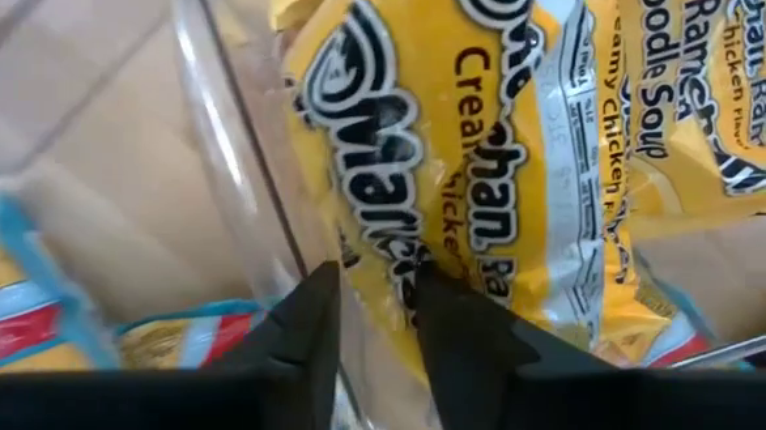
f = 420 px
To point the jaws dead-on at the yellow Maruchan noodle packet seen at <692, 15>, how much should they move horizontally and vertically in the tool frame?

It's 85 millimetres to the right and 66 millimetres up.

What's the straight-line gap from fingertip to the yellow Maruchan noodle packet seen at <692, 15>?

It measures 112 millimetres.

